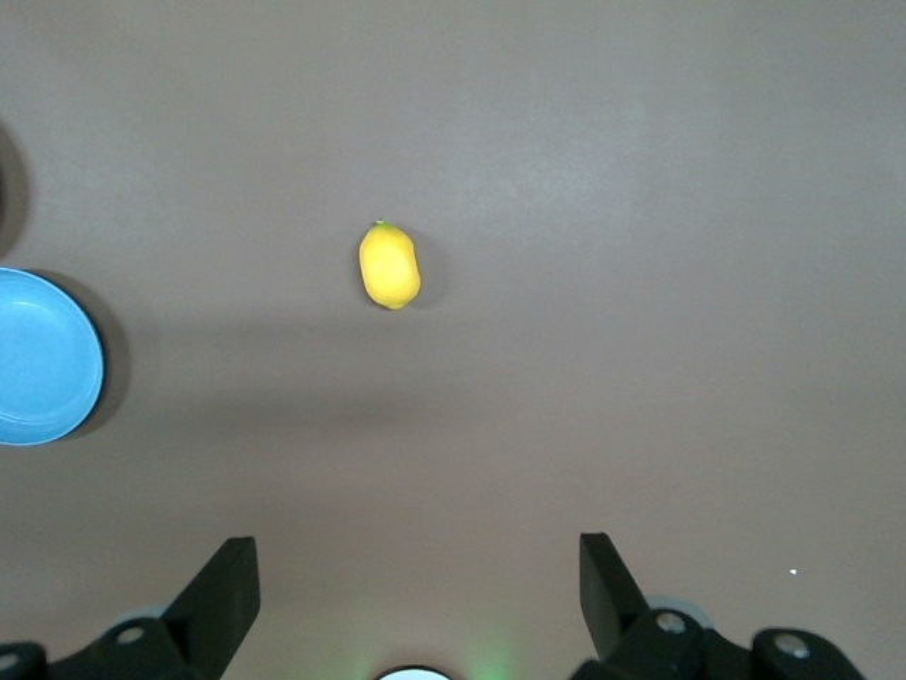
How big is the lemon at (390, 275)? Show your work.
Physical size ~ 9.0 cm
Opposite edges: (380, 221), (397, 308)
Size in pixels = sqrt((397 - 380)**2 + (308 - 221)**2) = 89 px
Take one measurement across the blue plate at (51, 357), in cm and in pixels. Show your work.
Physical size ~ 17.6 cm
Opposite edges: (51, 284), (51, 439)
Size in pixels = 439 - 284 = 155 px
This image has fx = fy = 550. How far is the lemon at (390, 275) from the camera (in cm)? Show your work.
Depth = focal length * physical size / size in pixels = 550 * 9.0 / 89 = 55.6 cm
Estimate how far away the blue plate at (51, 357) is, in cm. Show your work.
Depth = focal length * physical size / size in pixels = 550 * 17.6 / 155 = 62.5 cm
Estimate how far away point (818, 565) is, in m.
0.67
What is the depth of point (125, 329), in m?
0.61
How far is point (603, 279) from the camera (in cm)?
60.2
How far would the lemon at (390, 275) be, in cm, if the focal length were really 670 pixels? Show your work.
Depth = focal length * physical size / size in pixels = 670 * 9.0 / 89 = 67.8 cm
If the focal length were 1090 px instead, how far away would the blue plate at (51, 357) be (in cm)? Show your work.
Depth = focal length * physical size / size in pixels = 1090 * 17.6 / 155 = 123.8 cm
